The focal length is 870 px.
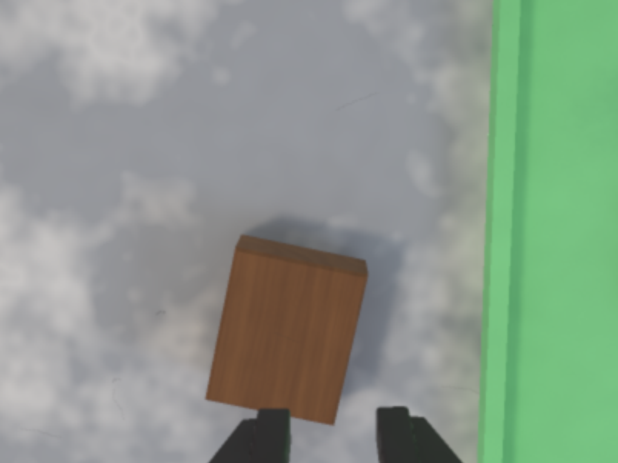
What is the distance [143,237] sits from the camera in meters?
0.281

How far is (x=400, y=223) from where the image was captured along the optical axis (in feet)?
0.913

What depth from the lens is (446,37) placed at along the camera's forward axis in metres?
0.267

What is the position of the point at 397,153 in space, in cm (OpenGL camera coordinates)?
(2.8, 2.5, -27.4)

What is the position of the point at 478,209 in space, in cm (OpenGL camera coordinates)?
(5.4, 0.7, -27.7)

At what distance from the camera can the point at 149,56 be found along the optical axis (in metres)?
0.269

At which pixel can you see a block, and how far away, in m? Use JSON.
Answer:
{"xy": [286, 328], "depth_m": 0.264}

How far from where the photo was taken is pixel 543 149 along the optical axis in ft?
0.885

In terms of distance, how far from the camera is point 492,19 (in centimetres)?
26.5

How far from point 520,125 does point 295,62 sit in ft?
0.236

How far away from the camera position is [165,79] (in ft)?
0.888

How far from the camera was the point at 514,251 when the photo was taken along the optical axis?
0.906ft
